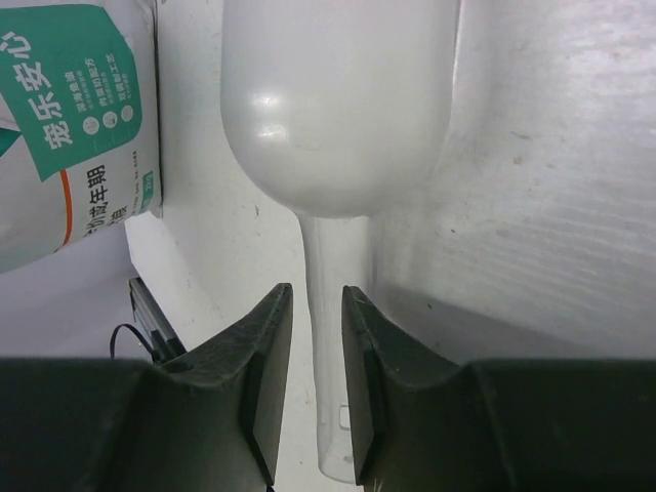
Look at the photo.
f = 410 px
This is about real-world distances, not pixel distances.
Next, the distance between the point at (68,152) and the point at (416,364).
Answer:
29.5 cm
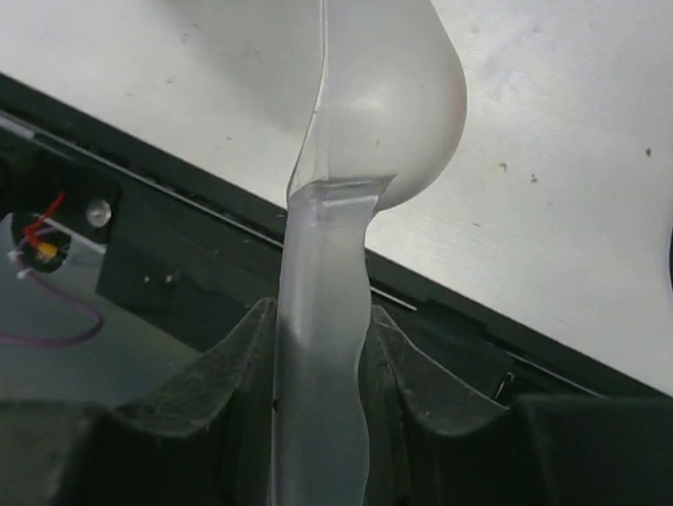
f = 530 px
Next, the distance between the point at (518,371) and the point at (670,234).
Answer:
15.1 cm
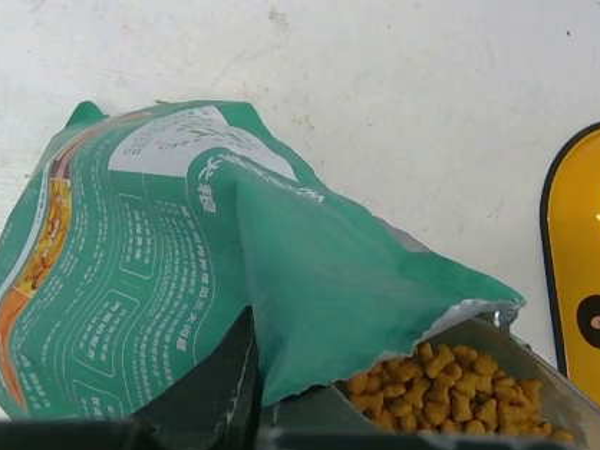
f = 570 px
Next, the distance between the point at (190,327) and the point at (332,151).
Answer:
37.0 cm
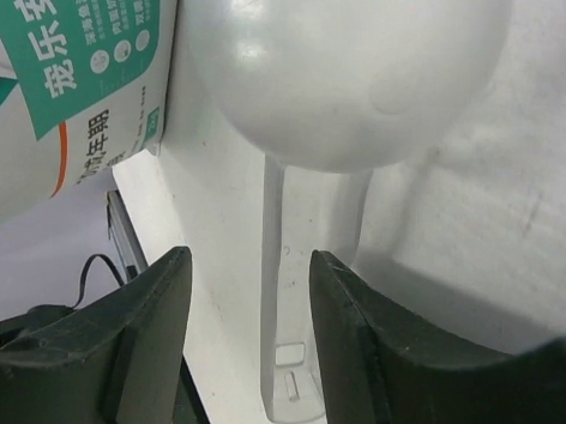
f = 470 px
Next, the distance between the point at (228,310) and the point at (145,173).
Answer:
22.2 cm
